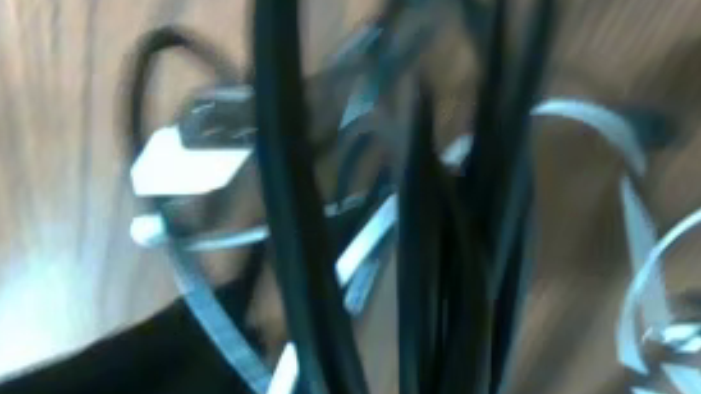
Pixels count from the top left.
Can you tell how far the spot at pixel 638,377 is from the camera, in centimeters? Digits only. 36.6
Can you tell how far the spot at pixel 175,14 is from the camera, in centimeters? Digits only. 24.1
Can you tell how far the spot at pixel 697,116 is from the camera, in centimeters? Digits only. 24.8
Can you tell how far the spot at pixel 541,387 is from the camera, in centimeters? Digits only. 38.1
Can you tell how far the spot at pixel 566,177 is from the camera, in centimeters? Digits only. 27.5
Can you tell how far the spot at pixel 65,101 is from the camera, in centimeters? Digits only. 27.1
